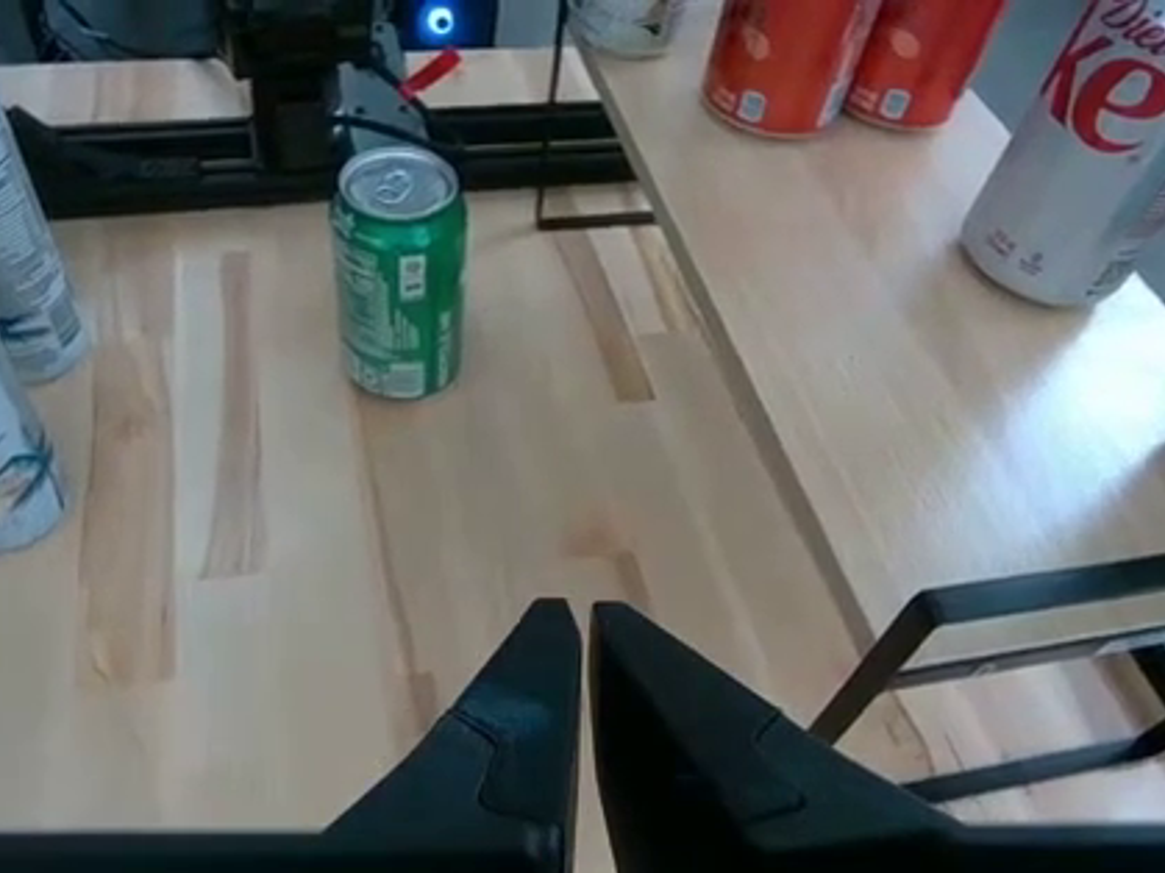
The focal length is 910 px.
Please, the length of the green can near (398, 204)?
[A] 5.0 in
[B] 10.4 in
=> A
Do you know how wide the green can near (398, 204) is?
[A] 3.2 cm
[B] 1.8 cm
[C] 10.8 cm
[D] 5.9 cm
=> D
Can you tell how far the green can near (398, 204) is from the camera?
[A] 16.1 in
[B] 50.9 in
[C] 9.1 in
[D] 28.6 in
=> A
